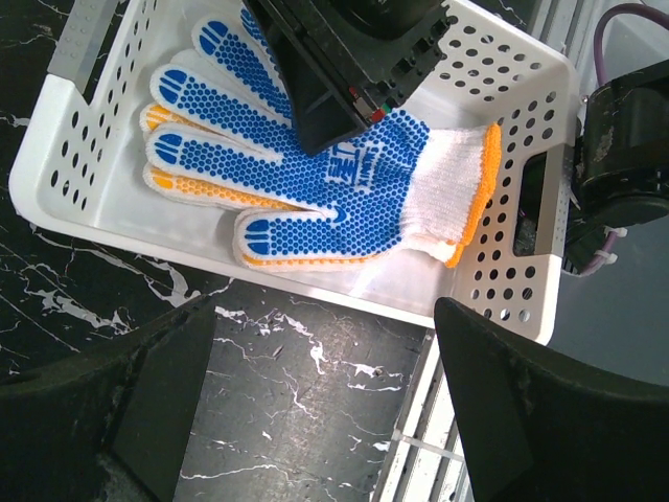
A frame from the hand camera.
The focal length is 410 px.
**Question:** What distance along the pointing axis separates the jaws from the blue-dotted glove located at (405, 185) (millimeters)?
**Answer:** 127

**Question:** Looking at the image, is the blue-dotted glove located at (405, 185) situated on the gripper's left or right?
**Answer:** right

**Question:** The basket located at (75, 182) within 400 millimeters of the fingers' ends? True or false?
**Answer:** true

